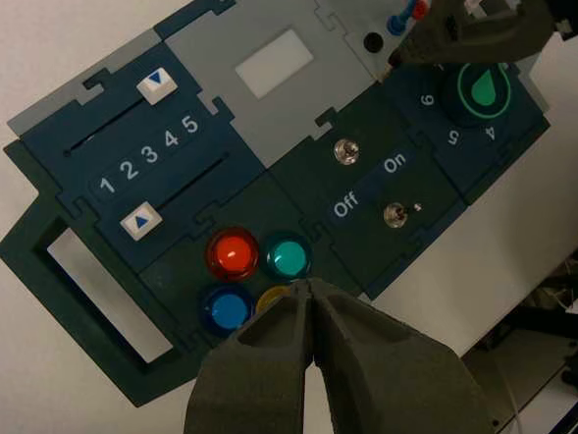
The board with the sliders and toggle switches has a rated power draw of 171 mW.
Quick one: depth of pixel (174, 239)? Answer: 24.4 cm
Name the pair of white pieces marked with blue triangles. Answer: Slider knobs
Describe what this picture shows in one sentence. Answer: A dark gripper reaches over a control board made of interlocking panels with sliders, coloured round buttons, toggle switches and a dial, resting on a pale surface.
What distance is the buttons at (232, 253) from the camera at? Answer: 24.4 cm
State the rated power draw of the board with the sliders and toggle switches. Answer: The board's rated power draw is 171 mW.
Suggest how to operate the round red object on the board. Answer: Press straight down gently
